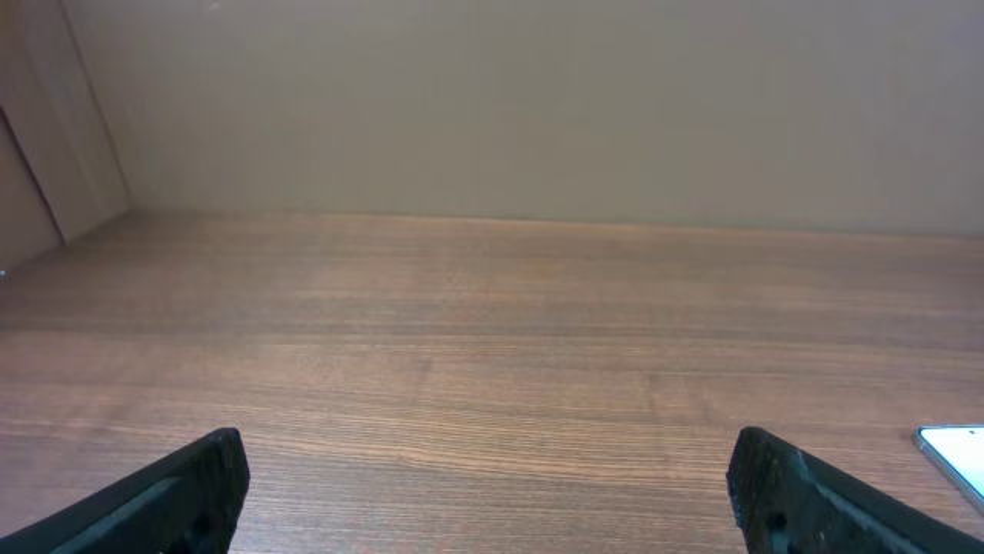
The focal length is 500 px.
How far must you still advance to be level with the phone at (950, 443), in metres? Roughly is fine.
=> 0.16m.
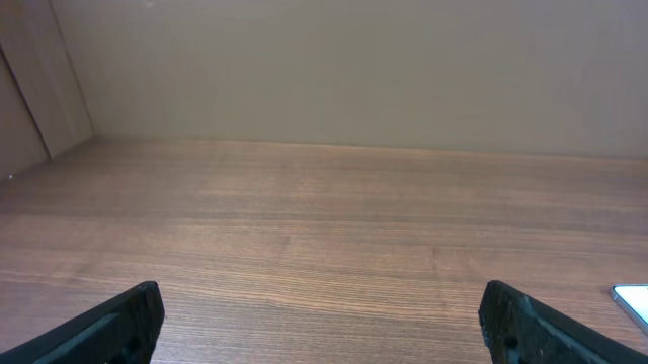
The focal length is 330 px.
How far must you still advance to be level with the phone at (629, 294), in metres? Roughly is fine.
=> 0.16m.
